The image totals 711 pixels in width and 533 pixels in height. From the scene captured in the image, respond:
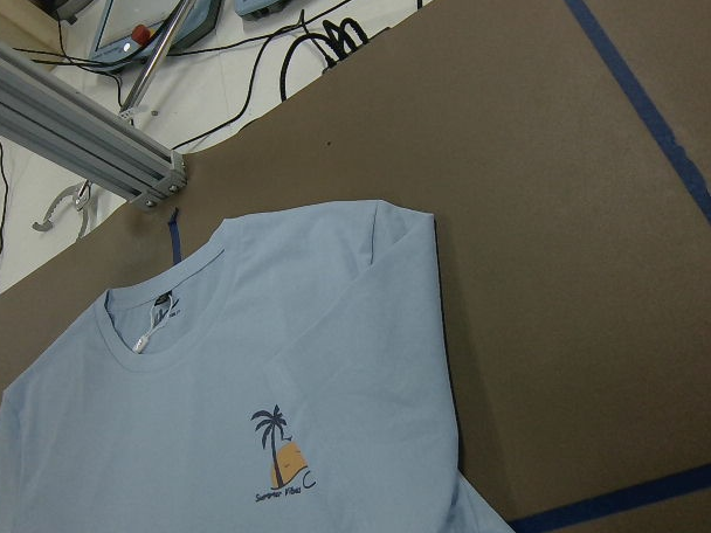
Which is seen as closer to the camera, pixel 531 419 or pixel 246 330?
pixel 531 419

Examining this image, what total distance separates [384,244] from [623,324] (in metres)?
0.169

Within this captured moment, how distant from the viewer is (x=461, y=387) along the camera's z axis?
0.339 m

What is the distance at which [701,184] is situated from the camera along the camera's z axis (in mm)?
308

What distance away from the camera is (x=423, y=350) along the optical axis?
35.2 cm

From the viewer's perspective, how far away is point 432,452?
0.324 m

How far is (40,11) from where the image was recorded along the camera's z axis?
1.101 m

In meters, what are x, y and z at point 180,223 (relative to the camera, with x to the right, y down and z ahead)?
(-0.173, -0.042, 0.537)

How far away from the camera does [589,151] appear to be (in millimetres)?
348

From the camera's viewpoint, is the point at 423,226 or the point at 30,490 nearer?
the point at 423,226

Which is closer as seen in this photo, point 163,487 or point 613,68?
point 613,68

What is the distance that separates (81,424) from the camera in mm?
514

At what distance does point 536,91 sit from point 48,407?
54.0cm

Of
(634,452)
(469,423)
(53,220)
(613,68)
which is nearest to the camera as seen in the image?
(634,452)

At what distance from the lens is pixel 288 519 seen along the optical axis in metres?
0.368

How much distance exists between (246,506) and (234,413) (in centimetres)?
6.9

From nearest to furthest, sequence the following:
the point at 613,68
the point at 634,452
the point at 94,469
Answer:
the point at 634,452
the point at 613,68
the point at 94,469

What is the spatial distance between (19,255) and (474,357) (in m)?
0.851

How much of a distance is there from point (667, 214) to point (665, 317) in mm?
61

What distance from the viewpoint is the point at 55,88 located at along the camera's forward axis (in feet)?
1.435

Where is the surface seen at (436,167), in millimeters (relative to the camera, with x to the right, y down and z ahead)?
(61, -74, 406)

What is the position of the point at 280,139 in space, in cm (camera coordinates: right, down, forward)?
(-7.1, -11.9, 50.7)

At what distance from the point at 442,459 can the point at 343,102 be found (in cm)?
31.3
